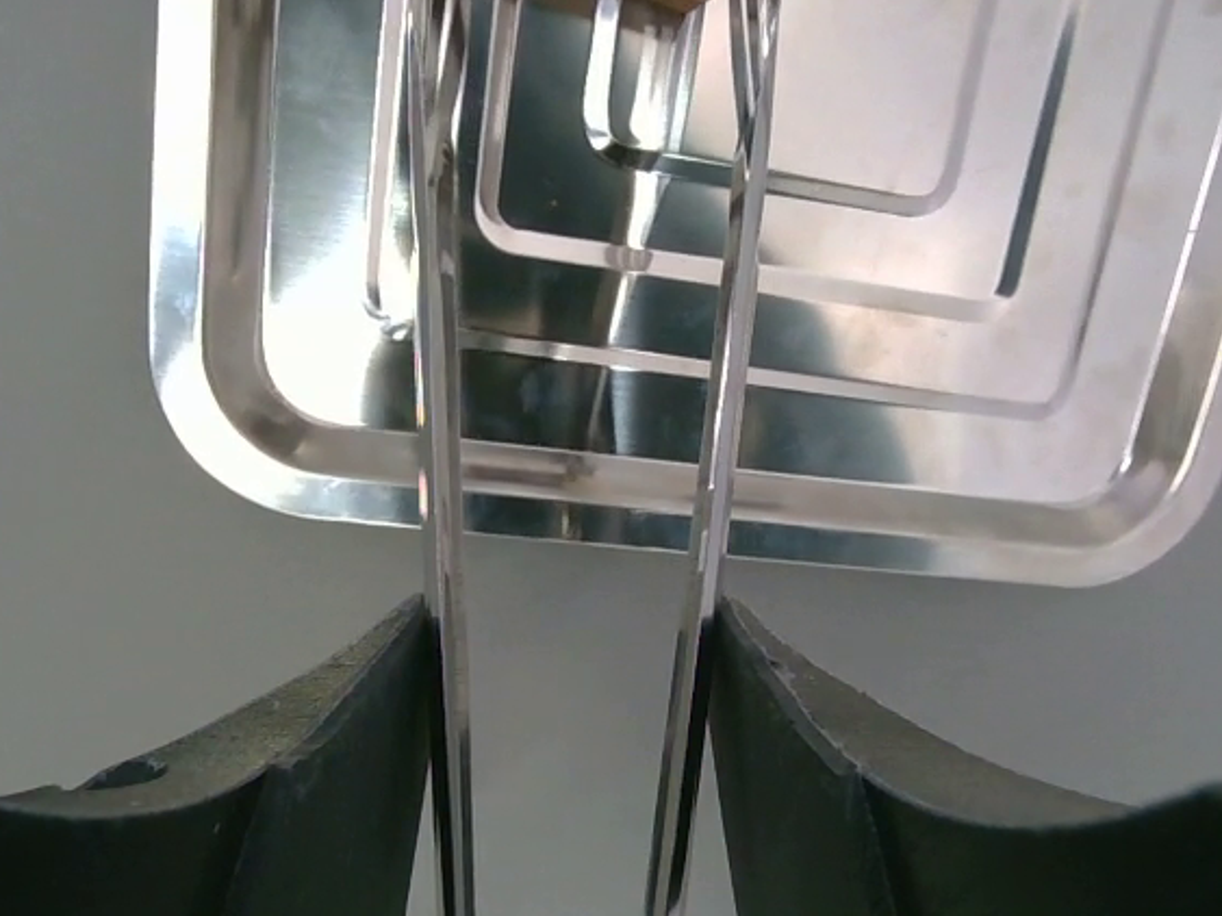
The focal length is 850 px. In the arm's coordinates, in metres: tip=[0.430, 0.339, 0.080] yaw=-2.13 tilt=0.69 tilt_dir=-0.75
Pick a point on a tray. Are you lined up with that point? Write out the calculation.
Tray: pixel (1023, 235)
Going straight down, the gripper lands at: (537, 539)
Error right in the picture ≈ 0.118 m
Error up in the picture ≈ 0.072 m
Picture right, in the arm's axes = (cos(yaw), sin(yaw)) = (cos(-2.13), sin(-2.13)) = (-0.531, -0.848)
Picture up, in the arm's axes = (-sin(yaw), cos(yaw)) = (0.848, -0.531)
Move = error right × picture right + error up × picture up = 0.118 × (-0.531, -0.848) + 0.072 × (0.848, -0.531) = (-0.002, -0.138) m
Goal = tip + move = (0.430, 0.339) + (-0.002, -0.138) = (0.428, 0.201) m
Distance to move = √((-0.002)² + (-0.138)²) = 0.138 m
Lined up (within 0.02 m)? 0.138 ≥ 0.02, so no
